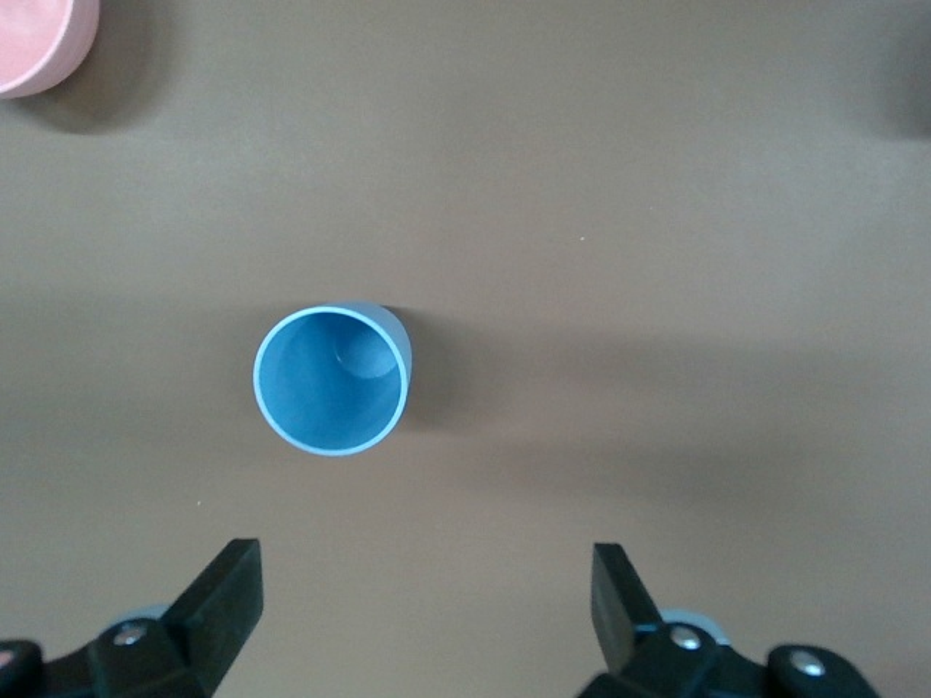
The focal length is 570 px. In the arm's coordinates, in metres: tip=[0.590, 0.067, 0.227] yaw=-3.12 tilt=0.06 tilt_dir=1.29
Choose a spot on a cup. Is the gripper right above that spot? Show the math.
Cup: at (330, 374)
Where the gripper would land: (456, 379)
Error right in the image: about -0.082 m
Error up in the image: about 0.009 m
Image right, in the arm's axes = (cos(yaw), sin(yaw)) = (cos(-3.12), sin(-3.12)) = (-1.000, -0.022)
Image up, in the arm's axes = (-sin(yaw), cos(yaw)) = (0.022, -1.000)
Move = error right * image right + error up * image up = -0.082 * (-1.000, -0.022) + 0.009 * (0.022, -1.000) = (0.082, -0.007) m
New position = tip + move = (0.590, 0.067) + (0.082, -0.007) = (0.672, 0.060) m
Length of the move = sqrt(0.082^2 + (-0.007)^2) = 0.082 m
Lined up (within 0.02 m)? 0.082 >= 0.02, so no
